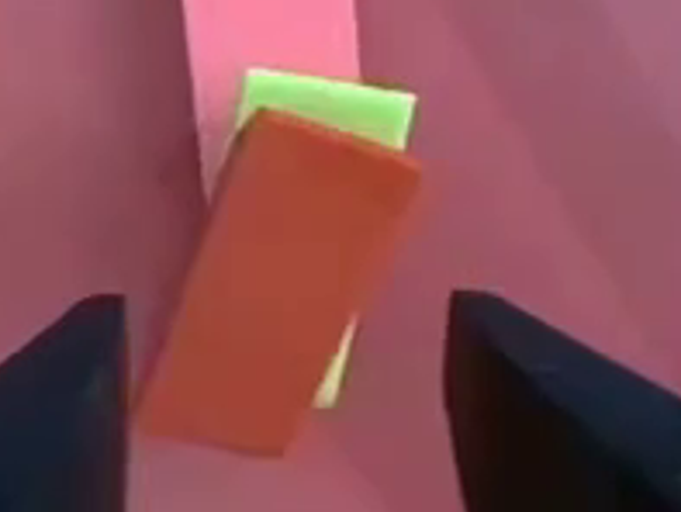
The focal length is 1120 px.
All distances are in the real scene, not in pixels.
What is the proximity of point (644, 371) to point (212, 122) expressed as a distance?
0.229 feet

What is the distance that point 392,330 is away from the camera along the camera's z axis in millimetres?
158

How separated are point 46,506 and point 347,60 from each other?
85mm

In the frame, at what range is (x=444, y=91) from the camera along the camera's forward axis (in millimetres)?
149

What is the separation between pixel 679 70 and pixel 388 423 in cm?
6.2

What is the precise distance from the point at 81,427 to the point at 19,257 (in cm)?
7.7

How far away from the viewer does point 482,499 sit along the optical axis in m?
0.10

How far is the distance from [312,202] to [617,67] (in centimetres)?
5.1

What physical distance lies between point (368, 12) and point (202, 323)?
1.82 inches

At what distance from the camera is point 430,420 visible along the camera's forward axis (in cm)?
16.3

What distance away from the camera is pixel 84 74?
0.14 metres

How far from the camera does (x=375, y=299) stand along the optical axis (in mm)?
157

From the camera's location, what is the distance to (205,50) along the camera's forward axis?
0.14 m

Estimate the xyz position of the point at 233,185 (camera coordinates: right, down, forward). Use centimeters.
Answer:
(-1.2, -0.8, 12.2)

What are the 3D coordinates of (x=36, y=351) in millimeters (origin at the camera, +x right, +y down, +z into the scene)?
(-25, 8, 90)

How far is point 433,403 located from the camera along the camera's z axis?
16.2 centimetres

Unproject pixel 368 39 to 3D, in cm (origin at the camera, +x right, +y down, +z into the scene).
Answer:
(0.3, -2.8, 14.6)

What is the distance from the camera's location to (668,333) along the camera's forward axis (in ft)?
0.53
